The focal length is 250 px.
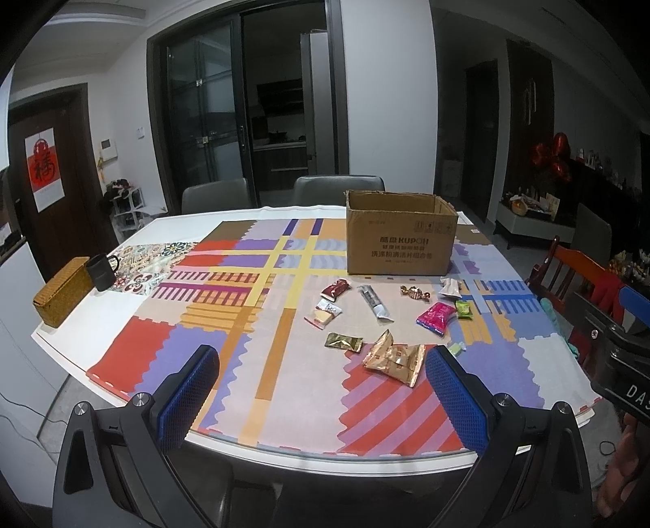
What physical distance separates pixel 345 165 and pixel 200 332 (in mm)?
1455

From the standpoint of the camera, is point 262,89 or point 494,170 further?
point 262,89

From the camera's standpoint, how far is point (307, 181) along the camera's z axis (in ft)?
3.171

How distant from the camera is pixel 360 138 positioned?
1427 mm

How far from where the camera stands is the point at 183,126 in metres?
1.541

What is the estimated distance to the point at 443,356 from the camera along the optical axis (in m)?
0.095

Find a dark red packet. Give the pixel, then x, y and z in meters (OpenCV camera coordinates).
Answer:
[336,289], at (0.029, 0.026, 0.493)

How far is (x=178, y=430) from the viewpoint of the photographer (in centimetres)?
6.5

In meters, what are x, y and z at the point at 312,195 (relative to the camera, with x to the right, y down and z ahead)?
(-0.039, -0.327, 0.972)

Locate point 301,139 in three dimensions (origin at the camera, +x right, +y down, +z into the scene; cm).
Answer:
(-30.7, -205.2, 333.5)

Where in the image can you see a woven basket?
(60,291)

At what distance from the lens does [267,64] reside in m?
2.616

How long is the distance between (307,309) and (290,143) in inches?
133.75

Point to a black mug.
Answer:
(101, 269)

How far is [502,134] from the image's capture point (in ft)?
6.128

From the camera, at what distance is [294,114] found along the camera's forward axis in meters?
3.203

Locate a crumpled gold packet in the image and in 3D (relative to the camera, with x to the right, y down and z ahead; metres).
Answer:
[396, 360], at (0.104, 0.117, 0.327)

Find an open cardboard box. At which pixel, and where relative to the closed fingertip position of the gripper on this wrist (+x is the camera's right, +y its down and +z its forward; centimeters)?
(400, 239), offset (16.0, -11.0, 35.8)

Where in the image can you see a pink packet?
[436, 317]

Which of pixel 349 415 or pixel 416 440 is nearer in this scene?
pixel 416 440

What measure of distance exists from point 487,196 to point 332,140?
2196 mm

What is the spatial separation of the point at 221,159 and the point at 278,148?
1.842 metres

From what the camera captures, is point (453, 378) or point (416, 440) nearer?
point (453, 378)
